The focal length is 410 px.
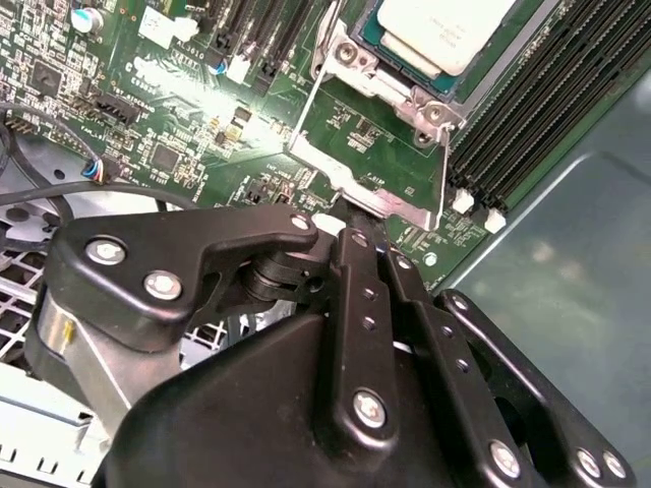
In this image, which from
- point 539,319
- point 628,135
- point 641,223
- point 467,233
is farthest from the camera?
point 467,233

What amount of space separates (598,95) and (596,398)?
0.210 m

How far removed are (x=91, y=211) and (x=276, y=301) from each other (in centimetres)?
16.8

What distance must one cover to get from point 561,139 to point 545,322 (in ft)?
0.287

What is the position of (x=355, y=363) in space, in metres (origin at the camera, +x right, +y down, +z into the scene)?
(0.006, 0.021, 0.070)

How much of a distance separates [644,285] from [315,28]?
0.562 feet

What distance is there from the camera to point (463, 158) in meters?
0.190

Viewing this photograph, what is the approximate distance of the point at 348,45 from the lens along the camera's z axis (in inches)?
6.36

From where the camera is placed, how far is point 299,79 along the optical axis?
0.176 m

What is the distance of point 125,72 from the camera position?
175 millimetres

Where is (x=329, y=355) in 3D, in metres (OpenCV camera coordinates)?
(0.001, 0.021, 0.074)

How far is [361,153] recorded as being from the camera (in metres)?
0.193

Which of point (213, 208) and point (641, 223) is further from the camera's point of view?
point (641, 223)

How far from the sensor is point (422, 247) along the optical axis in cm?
22.1

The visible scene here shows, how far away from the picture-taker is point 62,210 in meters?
0.197

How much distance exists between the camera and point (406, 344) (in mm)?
98

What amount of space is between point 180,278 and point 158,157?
0.141 metres

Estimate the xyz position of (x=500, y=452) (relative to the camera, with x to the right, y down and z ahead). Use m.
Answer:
(0.029, 0.035, 0.066)

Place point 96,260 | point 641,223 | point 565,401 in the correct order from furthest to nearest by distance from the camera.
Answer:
point 641,223, point 565,401, point 96,260

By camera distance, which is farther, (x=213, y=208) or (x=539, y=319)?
(x=539, y=319)

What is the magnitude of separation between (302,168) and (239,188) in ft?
0.112

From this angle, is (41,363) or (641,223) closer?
(41,363)

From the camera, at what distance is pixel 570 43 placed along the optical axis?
16.4 cm
